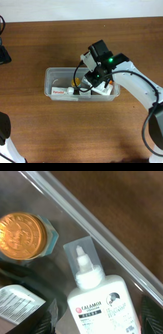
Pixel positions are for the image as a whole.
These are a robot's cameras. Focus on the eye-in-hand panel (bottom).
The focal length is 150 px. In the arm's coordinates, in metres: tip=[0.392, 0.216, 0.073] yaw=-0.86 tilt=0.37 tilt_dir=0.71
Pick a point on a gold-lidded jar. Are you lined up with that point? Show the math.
Gold-lidded jar: pixel (20, 235)
Going straight down, the gripper lands at: (92, 286)
Error right in the image ≈ -0.059 m
Error up in the image ≈ 0.045 m
Image right, in the arm's axes = (cos(yaw), sin(yaw)) = (cos(-0.86), sin(-0.86)) = (0.652, -0.758)
Image up, in the arm's axes = (-sin(yaw), cos(yaw)) = (0.758, 0.652)
Move = error right × image right + error up × image up = -0.059 × (0.652, -0.758) + 0.045 × (0.758, 0.652) = (-0.004, 0.074) m
Target = tip + move = (0.392, 0.216) + (-0.004, 0.074) = (0.388, 0.290) m
Distance to move = √((-0.004)² + 0.074²) = 0.074 m
Lined up (within 0.02 m)? 0.074 ≥ 0.02, so no
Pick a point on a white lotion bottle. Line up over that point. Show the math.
White lotion bottle: pixel (101, 300)
Going straight down, the gripper lands at: (92, 286)
Error right in the image ≈ 0.007 m
Error up in the image ≈ -0.013 m
Image right, in the arm's axes = (cos(yaw), sin(yaw)) = (cos(-0.86), sin(-0.86)) = (0.652, -0.758)
Image up, in the arm's axes = (-sin(yaw), cos(yaw)) = (0.758, 0.652)
Move = error right × image right + error up × image up = 0.007 × (0.652, -0.758) + (-0.013) × (0.758, 0.652) = (-0.005, -0.014) m
Target = tip + move = (0.392, 0.216) + (-0.005, -0.014) = (0.387, 0.202) m
Distance to move = √((-0.005)² + (-0.014)²) = 0.015 m
Lined up before the move (within 0.02 m)? 0.015 < 0.02, so yes
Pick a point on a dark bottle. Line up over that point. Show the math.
Dark bottle: pixel (15, 302)
Going straight down, the gripper lands at: (92, 286)
Error right in the image ≈ -0.067 m
Error up in the image ≈ -0.011 m
Image right, in the arm's axes = (cos(yaw), sin(yaw)) = (cos(-0.86), sin(-0.86)) = (0.652, -0.758)
Image up, in the arm's axes = (-sin(yaw), cos(yaw)) = (0.758, 0.652)
Move = error right × image right + error up × image up = -0.067 × (0.652, -0.758) + (-0.011) × (0.758, 0.652) = (-0.052, 0.044) m
Target = tip + move = (0.392, 0.216) + (-0.052, 0.044) = (0.340, 0.260) m
Distance to move = √((-0.052)² + 0.044²) = 0.068 m
Lined up before the move (within 0.02 m)? 0.068 ≥ 0.02, so no
